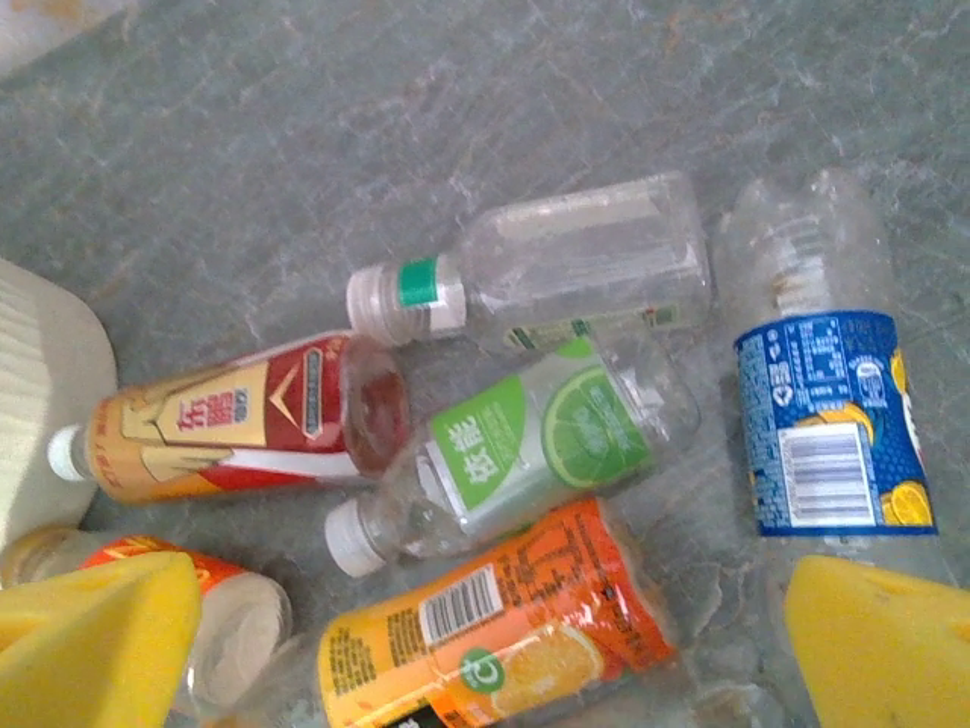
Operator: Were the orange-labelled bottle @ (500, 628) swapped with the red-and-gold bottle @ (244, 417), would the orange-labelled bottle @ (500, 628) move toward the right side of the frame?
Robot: No
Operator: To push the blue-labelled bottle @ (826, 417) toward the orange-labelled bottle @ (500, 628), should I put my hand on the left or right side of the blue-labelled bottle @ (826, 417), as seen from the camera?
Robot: Right
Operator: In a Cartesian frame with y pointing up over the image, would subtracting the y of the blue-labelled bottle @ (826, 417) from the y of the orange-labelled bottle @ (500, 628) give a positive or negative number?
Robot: Negative
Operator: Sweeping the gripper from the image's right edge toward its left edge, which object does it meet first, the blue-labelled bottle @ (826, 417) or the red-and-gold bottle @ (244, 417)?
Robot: The blue-labelled bottle
